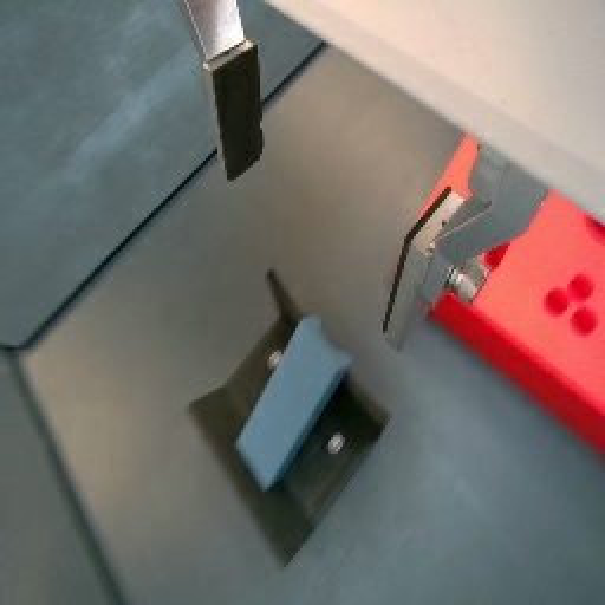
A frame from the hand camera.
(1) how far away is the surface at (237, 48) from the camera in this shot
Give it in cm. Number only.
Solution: 13.9
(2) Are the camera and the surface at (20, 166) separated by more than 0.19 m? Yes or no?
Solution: yes
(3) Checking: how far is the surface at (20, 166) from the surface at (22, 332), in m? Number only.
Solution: 0.122
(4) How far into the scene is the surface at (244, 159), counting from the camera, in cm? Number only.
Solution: 16.2
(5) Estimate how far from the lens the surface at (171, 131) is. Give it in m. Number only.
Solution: 0.393
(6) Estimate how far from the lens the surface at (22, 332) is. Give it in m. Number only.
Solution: 0.369
